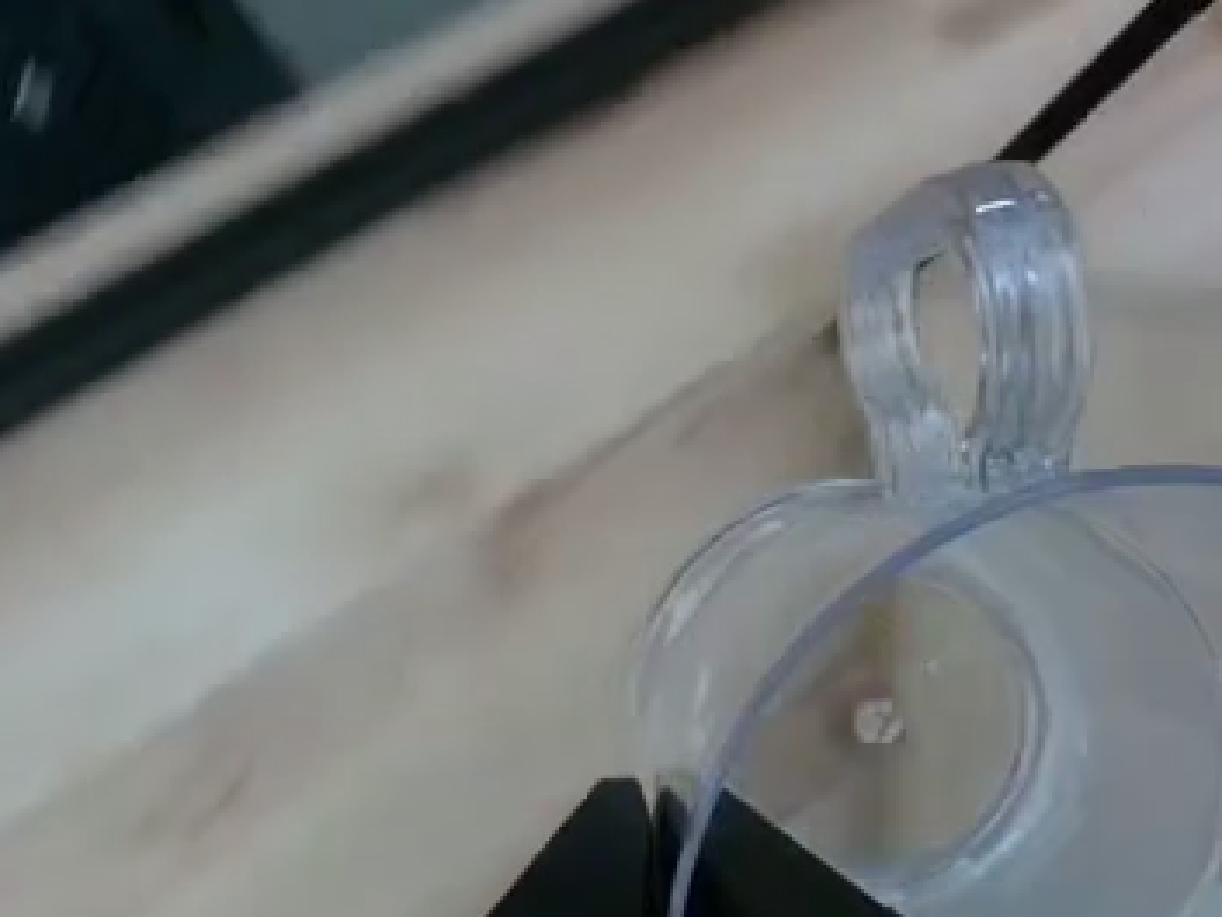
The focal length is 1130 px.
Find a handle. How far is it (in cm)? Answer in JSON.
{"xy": [984, 213], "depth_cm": 15.5}
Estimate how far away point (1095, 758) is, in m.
0.162
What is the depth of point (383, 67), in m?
0.355
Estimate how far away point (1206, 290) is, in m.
0.400
